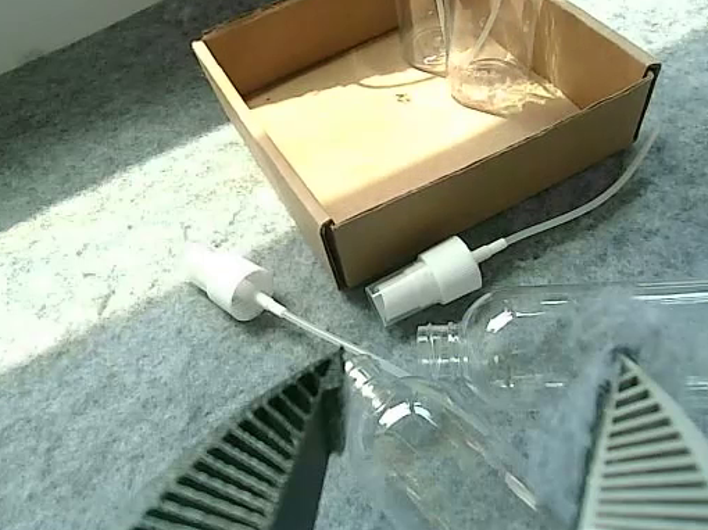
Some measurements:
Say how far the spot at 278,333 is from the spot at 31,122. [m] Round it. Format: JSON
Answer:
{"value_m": 0.22}
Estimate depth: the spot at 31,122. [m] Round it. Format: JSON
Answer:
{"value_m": 0.37}
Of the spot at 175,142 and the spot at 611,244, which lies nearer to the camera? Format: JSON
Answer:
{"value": "spot at 611,244"}
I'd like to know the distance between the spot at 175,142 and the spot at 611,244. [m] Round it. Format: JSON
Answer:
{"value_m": 0.22}
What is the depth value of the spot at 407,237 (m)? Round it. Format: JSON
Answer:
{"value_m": 0.25}
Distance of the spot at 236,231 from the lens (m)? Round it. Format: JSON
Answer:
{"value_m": 0.29}
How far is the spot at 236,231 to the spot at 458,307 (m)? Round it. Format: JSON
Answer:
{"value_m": 0.11}
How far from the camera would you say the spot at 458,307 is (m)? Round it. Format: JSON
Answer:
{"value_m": 0.25}
